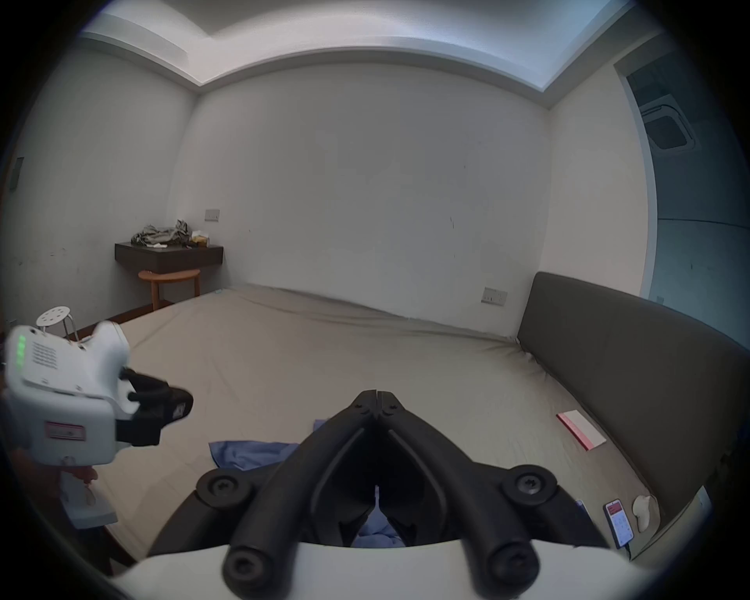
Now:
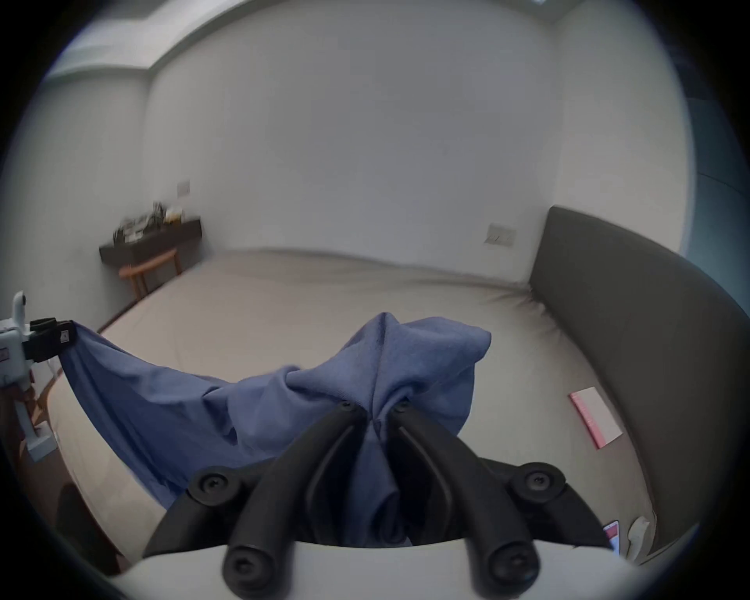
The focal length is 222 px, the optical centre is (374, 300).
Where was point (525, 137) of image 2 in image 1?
[518, 213]
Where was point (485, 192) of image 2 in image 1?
[483, 259]
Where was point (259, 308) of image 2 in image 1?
[290, 338]
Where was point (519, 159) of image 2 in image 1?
[512, 231]
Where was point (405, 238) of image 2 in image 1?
[413, 295]
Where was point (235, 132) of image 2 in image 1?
[273, 175]
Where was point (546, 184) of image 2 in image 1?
[533, 252]
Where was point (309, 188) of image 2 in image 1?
[335, 241]
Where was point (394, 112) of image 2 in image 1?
[415, 186]
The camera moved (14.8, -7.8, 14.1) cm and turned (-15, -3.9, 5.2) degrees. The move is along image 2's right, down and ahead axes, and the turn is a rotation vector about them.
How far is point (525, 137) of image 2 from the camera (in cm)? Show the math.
Match in image 1: (518, 213)
Lens distortion: too large to triangulate
Estimated depth ~ 77.6 cm
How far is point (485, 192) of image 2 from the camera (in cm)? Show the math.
Match in image 1: (483, 259)
Lens distortion: too large to triangulate
Estimated depth ~ 97.6 cm
